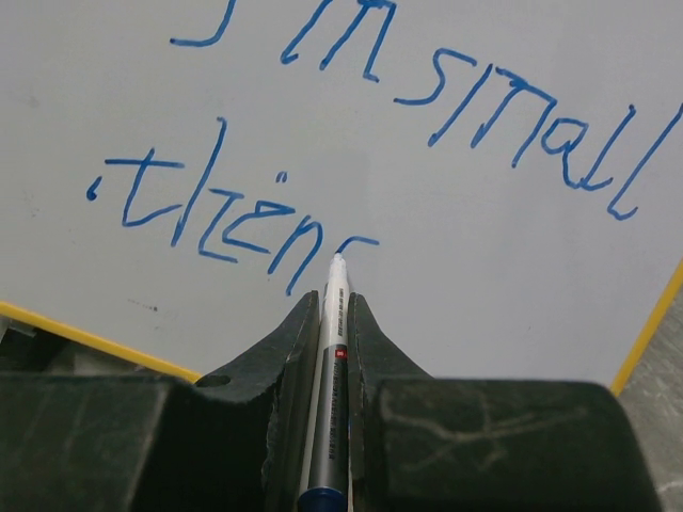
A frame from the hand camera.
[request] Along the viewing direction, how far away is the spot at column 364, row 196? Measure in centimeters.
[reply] It's roughly 19.7 cm from the lens.
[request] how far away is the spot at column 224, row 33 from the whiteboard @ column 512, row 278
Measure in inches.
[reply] Just about 6.9 in.
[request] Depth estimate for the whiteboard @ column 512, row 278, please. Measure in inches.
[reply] 8.1 in from the camera.
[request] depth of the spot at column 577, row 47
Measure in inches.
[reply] Its depth is about 7.5 in.
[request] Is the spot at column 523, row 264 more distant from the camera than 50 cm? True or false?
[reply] false
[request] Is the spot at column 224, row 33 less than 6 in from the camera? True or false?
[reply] false
